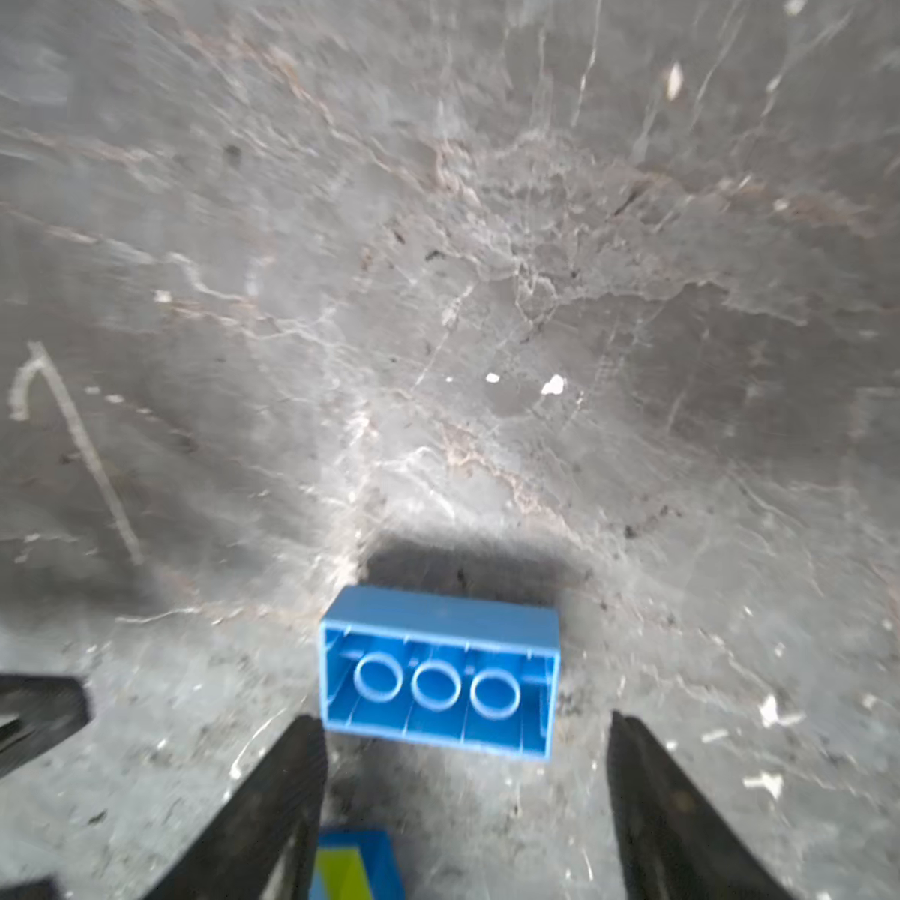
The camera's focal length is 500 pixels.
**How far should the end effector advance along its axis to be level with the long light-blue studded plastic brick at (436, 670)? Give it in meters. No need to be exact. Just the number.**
0.04

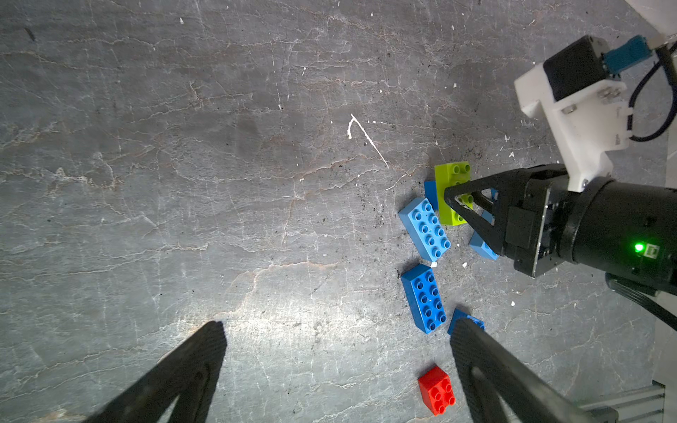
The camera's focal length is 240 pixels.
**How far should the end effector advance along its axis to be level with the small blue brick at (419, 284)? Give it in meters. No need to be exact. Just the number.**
0.13

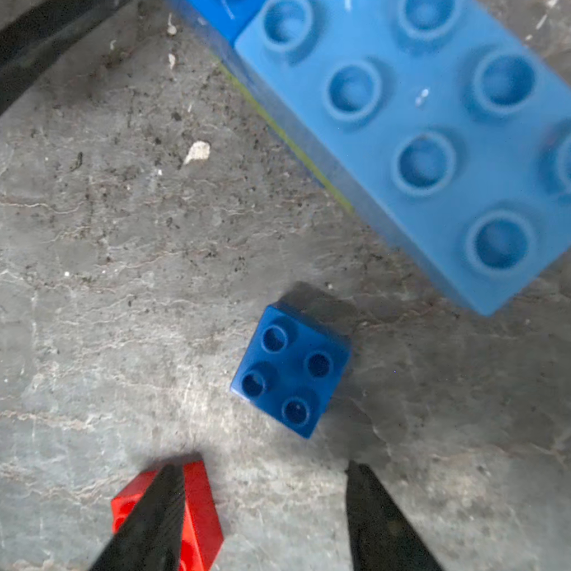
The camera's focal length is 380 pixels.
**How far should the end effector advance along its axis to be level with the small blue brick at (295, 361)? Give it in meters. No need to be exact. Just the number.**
0.04

